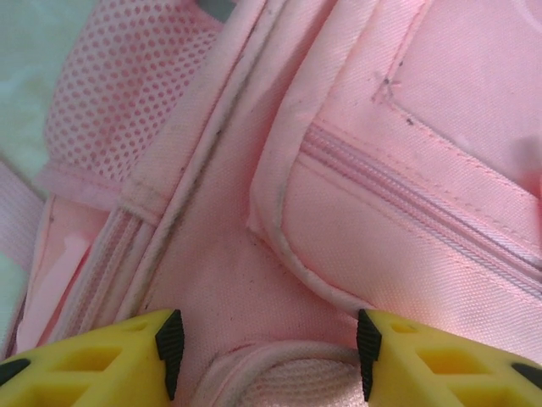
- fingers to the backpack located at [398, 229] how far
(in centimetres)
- 5 cm
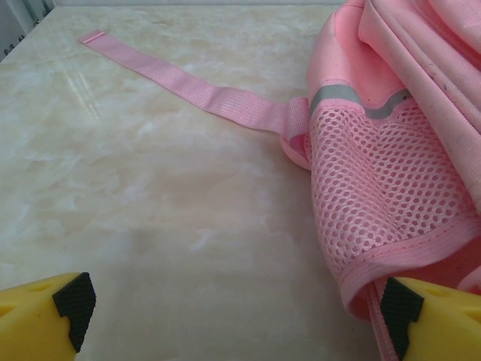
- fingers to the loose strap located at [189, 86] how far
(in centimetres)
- 21 cm
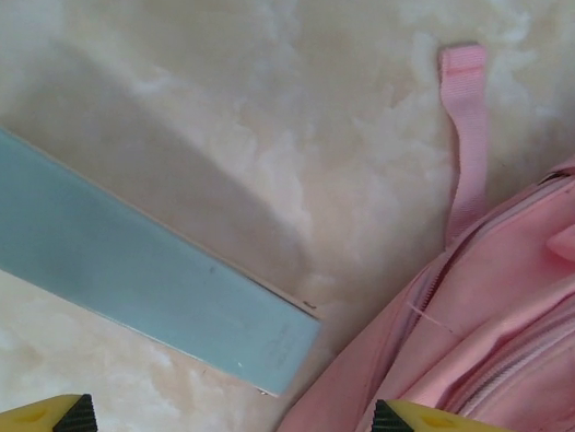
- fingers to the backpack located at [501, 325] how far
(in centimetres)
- 13 cm
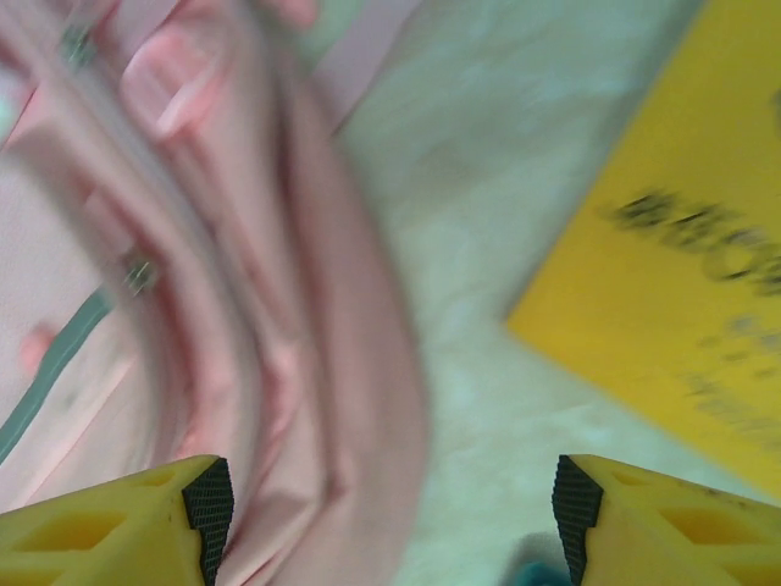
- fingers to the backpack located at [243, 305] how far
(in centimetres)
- 10 cm
